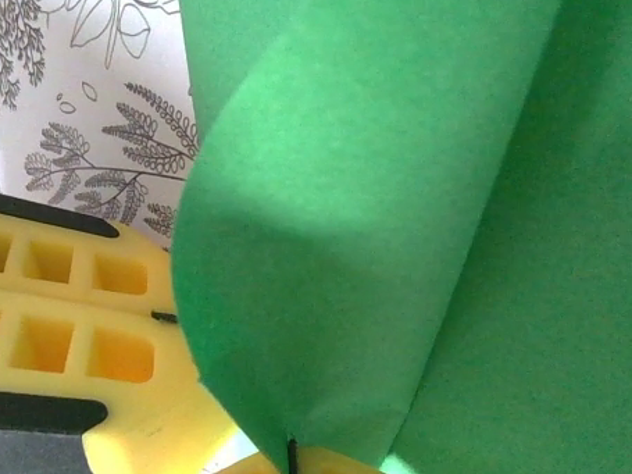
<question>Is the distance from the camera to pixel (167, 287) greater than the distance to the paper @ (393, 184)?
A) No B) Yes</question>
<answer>B</answer>
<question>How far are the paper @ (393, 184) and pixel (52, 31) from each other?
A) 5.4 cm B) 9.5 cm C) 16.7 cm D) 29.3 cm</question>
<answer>B</answer>
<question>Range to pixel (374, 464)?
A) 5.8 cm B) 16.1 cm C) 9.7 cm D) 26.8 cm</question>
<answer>C</answer>
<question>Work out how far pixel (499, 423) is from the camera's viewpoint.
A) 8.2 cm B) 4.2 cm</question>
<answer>A</answer>
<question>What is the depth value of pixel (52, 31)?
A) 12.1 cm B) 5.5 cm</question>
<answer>A</answer>
